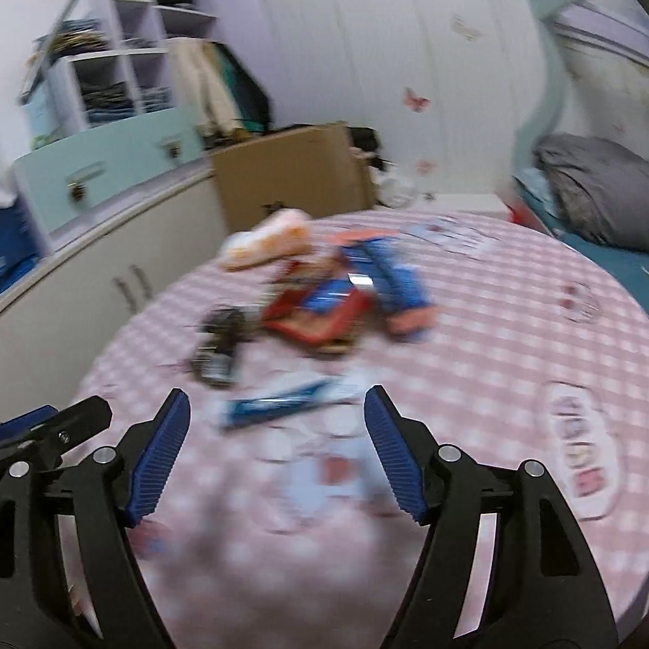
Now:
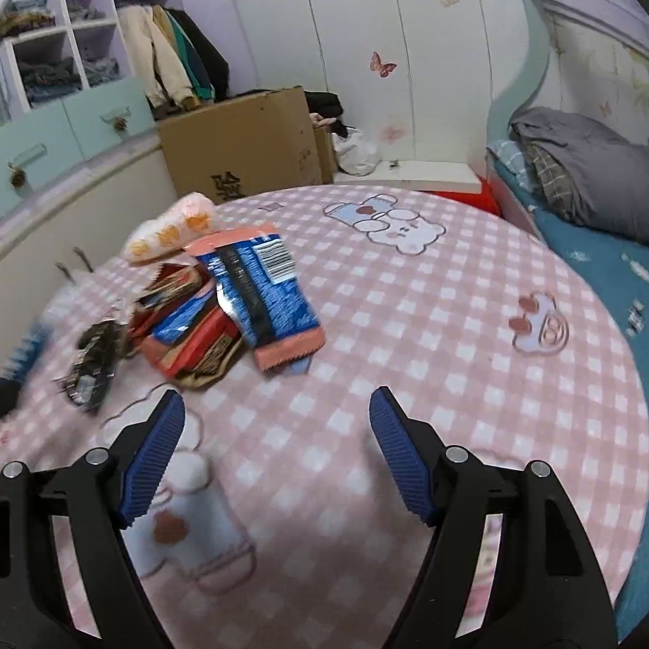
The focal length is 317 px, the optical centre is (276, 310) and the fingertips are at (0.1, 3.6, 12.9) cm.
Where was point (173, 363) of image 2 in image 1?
[325, 331]
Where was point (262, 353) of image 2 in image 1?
[398, 320]
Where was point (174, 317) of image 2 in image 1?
[318, 295]
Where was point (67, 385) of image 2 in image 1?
[196, 362]
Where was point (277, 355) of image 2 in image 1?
[409, 322]
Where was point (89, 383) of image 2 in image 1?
[224, 360]
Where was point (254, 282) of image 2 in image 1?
[383, 269]
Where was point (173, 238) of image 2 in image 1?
[275, 246]
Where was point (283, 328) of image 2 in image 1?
[414, 300]
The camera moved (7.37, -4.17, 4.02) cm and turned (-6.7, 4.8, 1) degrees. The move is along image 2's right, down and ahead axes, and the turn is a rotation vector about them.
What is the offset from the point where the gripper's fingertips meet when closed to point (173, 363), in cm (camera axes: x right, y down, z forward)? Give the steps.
Same point in image 1: (325, 331)
Lens distortion: small
With the camera's turn undone = (325, 331) rotated by (6.7, -4.8, -1) degrees = (298, 293)
Disparity in x = 298 - 173 = 125 px
Pixels from centre = 298 - 276 = 22 px
Depth = (focal length × move right - pixels from centre × move ahead) / disparity = (317 × 7.37 - 22 × 4.02) / 125 = (2336.29 - 88.44) / 125 = 2247.85 / 125 = 18.0 cm
Right of the camera ≈ -6.1 cm
Down from the camera ≈ 3.2 cm
Offset = (right, down, depth) - fingertips = (-6.1, 3.2, 18.0) - (0.1, 3.6, 12.9) = (-6.2, -0.4, 5.1) cm
Is that point where the fingertips would close? no
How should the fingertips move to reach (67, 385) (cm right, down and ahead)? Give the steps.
Same point in image 1: (196, 362)
Lens distortion: too large to triangulate
Depth ≈ 19.1 cm
Right of the camera ≈ -15.4 cm
Down from the camera ≈ 5.6 cm
Offset = (right, down, depth) - fingertips = (-15.4, 5.6, 19.1) - (0.1, 3.6, 12.9) = (-15.5, 2.0, 6.2) cm
Is that point where the fingertips would close? no
